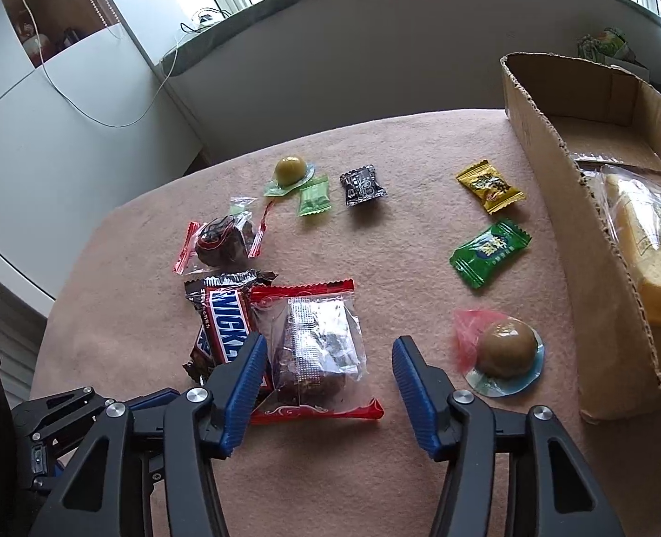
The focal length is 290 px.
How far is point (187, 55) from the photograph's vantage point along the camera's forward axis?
0.51 m

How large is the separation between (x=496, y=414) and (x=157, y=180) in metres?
0.78

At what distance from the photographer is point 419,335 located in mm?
130

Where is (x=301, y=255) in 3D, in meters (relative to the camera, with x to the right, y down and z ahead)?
(-0.019, -0.008, 0.185)

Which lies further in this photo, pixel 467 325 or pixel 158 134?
pixel 158 134

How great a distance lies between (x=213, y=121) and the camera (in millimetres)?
689

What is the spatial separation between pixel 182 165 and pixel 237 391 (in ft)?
2.60

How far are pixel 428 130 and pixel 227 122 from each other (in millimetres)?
668

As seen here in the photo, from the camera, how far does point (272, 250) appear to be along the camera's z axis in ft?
0.65

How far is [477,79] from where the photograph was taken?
0.50 m

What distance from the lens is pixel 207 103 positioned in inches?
25.17

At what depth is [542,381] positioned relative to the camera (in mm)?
93

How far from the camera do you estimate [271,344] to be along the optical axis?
123 mm

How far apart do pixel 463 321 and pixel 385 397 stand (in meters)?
0.05

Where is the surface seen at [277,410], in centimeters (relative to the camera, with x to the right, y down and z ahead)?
(-2.1, 5.6, 10.2)

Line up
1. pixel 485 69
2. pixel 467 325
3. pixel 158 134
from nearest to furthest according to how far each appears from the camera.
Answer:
1. pixel 467 325
2. pixel 485 69
3. pixel 158 134

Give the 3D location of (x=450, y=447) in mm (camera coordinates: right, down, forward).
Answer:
(32, 48, 62)

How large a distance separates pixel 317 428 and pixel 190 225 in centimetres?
18.6

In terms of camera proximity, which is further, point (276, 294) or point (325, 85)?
point (325, 85)

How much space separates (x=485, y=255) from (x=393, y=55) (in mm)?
595

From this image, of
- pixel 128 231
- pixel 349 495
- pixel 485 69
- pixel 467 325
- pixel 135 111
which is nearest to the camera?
pixel 349 495

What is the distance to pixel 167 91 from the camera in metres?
0.59
